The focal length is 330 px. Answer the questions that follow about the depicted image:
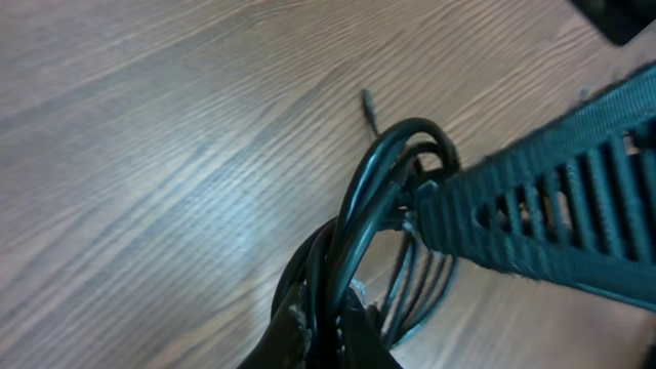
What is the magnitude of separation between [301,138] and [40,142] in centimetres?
20.9

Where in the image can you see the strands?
[384,179]

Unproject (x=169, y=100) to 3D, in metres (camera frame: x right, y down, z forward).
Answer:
(-0.142, -0.075, 0.294)

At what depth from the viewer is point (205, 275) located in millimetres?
268

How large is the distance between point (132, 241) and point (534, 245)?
271 mm

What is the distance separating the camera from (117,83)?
0.284m

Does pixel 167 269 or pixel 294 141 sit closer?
pixel 167 269

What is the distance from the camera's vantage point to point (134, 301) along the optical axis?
24.8 centimetres

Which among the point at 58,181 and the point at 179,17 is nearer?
the point at 58,181

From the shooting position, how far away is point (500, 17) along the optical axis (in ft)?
1.547

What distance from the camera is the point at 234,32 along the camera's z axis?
33.2 cm

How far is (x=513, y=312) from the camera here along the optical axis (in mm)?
354

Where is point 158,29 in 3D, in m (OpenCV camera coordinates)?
(-0.159, -0.145, 0.308)

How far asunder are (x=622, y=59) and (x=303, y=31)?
546 mm

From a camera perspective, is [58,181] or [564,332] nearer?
[58,181]

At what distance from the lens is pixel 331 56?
0.361 meters

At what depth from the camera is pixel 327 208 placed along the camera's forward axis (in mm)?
316

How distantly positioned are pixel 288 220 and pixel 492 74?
33.7 cm
